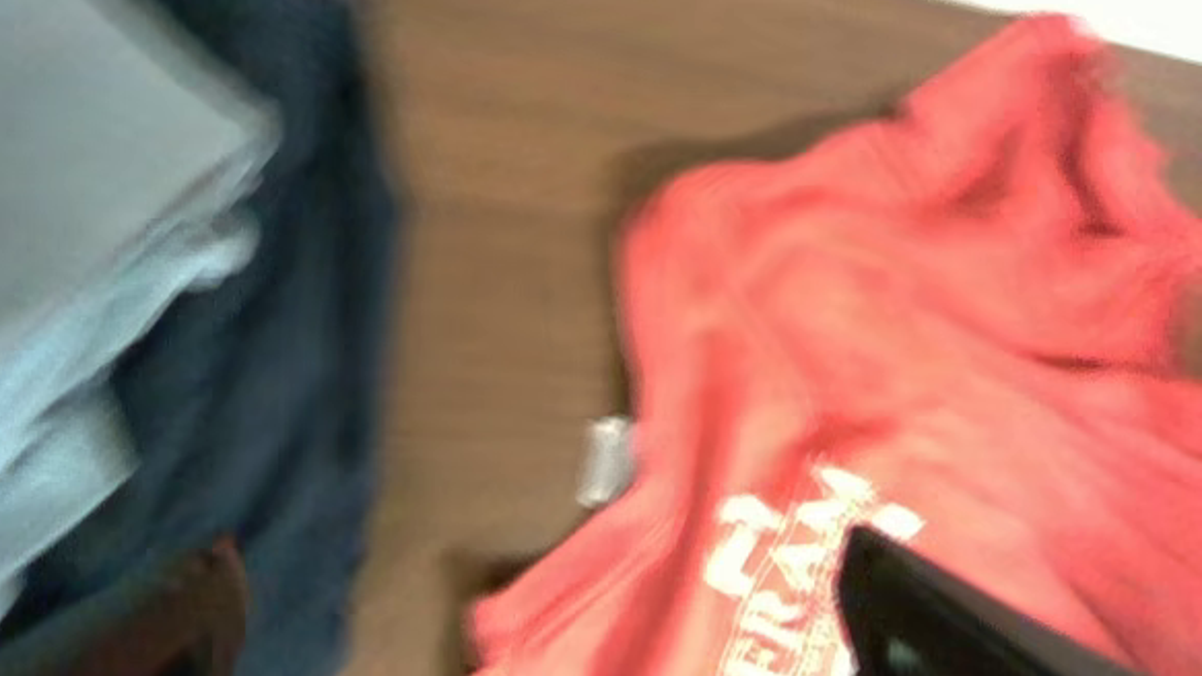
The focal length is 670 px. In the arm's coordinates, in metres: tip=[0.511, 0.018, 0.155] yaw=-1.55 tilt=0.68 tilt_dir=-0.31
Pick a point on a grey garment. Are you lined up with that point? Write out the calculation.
Grey garment: at (77, 147)
Spot straight below the gripper: (429, 490)
Offset right in the picture ≈ -0.095 m
Offset up in the picture ≈ 0.086 m
Picture right, in the arm's axes = (cos(yaw), sin(yaw)) = (cos(-1.55), sin(-1.55)) = (0.021, -1.000)
Picture up, in the arm's axes = (-sin(yaw), cos(yaw)) = (1.000, 0.021)
Move = offset right * picture right + offset up * picture up = -0.095 * (0.021, -1.000) + 0.086 * (1.000, 0.021) = (0.084, 0.097) m
Target = tip + move = (0.511, 0.018) + (0.084, 0.097) = (0.595, 0.115) m
Distance to move = sqrt(0.084^2 + 0.097^2) = 0.128 m
Lined up (within 0.02 m)? 0.128 >= 0.02, so no
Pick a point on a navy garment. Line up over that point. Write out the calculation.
Navy garment: at (246, 384)
Spot straight below the gripper: (429, 490)
Offset right in the picture ≈ -0.059 m
Offset up in the picture ≈ 0.034 m
Picture right, in the arm's axes = (cos(yaw), sin(yaw)) = (cos(-1.55), sin(-1.55)) = (0.021, -1.000)
Picture up, in the arm's axes = (-sin(yaw), cos(yaw)) = (1.000, 0.021)
Move = offset right * picture right + offset up * picture up = -0.059 * (0.021, -1.000) + 0.034 * (1.000, 0.021) = (0.033, 0.060) m
Target = tip + move = (0.511, 0.018) + (0.033, 0.060) = (0.544, 0.078) m
Distance to move = sqrt(0.033^2 + 0.060^2) = 0.068 m
Lined up to begin with (within 0.02 m)? 0.068 >= 0.02, so no
